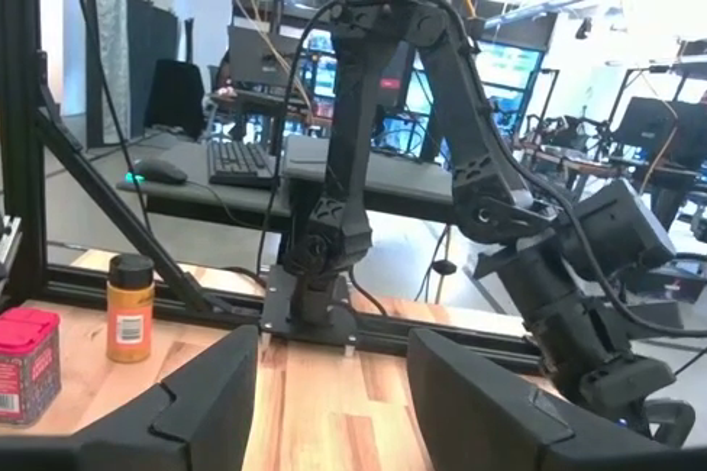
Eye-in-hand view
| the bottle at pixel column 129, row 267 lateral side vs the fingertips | left |
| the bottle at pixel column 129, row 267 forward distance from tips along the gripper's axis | 0.35 metres |
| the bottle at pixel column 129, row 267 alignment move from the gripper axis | left 0.18 metres, down 0.12 metres |
